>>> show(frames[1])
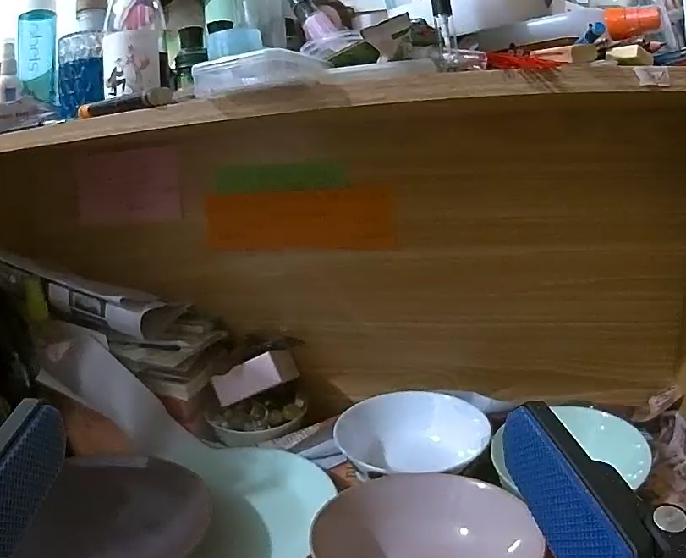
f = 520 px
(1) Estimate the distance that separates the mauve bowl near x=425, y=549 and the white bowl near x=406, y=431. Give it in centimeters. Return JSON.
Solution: {"answer_cm": 16.1}
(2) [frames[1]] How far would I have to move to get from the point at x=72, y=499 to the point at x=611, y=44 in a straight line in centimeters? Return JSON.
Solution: {"answer_cm": 54.2}
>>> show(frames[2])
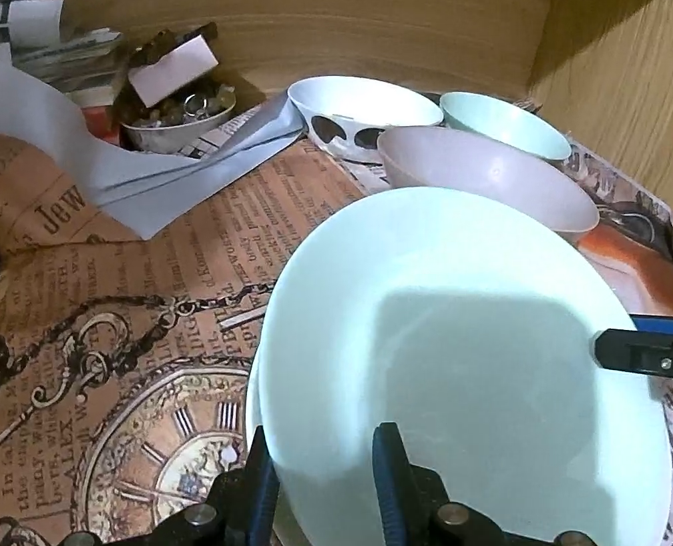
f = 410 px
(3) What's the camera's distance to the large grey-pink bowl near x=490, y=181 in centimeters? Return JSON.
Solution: {"answer_cm": 31.9}
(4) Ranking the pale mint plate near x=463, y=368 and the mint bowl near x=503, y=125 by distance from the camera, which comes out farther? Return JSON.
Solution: {"answer": "mint bowl"}
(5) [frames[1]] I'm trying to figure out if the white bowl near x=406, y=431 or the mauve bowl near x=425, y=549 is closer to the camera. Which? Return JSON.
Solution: {"answer": "mauve bowl"}
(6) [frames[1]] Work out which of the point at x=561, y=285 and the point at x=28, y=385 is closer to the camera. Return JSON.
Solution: {"answer": "point at x=28, y=385"}
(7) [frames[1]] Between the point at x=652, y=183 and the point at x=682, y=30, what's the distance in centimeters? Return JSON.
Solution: {"answer_cm": 16.5}
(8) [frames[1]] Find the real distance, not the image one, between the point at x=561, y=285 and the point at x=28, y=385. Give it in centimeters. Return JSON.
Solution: {"answer_cm": 52.4}
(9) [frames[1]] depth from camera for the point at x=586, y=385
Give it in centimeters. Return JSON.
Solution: {"answer_cm": 52.0}
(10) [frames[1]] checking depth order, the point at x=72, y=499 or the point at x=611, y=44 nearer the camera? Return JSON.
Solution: {"answer": "point at x=611, y=44"}
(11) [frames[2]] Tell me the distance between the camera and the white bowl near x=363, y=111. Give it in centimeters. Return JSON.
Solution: {"answer_cm": 40.9}
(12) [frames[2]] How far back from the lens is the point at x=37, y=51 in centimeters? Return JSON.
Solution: {"answer_cm": 20.3}
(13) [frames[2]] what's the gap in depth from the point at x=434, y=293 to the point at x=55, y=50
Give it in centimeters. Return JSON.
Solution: {"answer_cm": 4.0}
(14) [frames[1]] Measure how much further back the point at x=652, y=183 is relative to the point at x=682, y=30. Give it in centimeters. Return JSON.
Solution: {"answer_cm": 12.4}
